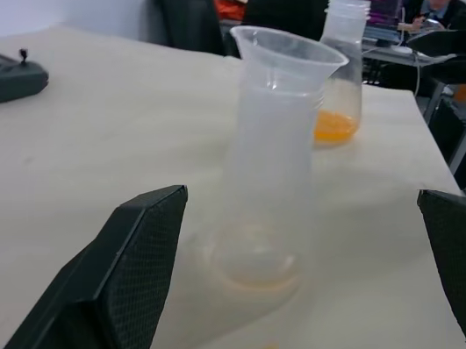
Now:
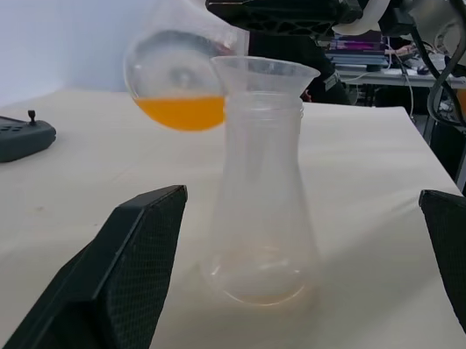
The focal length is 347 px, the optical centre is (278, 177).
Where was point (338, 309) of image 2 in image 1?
[332, 301]
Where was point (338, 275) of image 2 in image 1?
[334, 265]
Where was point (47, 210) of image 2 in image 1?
[38, 163]
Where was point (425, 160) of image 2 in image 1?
[428, 151]
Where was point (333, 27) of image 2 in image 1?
moved
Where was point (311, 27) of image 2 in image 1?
moved
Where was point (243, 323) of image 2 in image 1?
[236, 306]
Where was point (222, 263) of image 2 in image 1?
[218, 241]
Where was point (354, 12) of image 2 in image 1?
moved
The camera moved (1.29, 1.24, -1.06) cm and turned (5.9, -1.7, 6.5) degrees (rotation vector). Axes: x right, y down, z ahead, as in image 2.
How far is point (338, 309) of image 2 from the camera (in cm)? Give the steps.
Match in image 1: (332, 301)
Lens distortion: small
Corrected for the turn = (332, 301) rotated by (-5.9, 1.7, -6.5) degrees = (362, 336)
Disparity in y = 336 − 309 = 27 px
Pixels from centre = 336 − 177 = 159 px
Depth = (focal length × move down − pixels from centre × move ahead) / disparity = (347 × 1.24 − 159 × (-1.06)) / 27 = (430.28 − (-168.54)) / 27 = 598.82 / 27 = 22.2 cm
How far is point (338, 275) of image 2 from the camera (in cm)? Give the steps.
Match in image 1: (334, 265)
Lens distortion: small
Corrected for the turn = (334, 265) rotated by (-5.9, 1.7, -6.5) degrees = (359, 297)
Disparity in y = 297 − 275 = 22 px
Pixels from centre = 297 − 177 = 120 px
Depth = (focal length × move down − pixels from centre × move ahead) / disparity = (347 × 1.24 − 120 × (-1.06)) / 22 = (430.28 − (-127.2)) / 22 = 557.48 / 22 = 25.3 cm
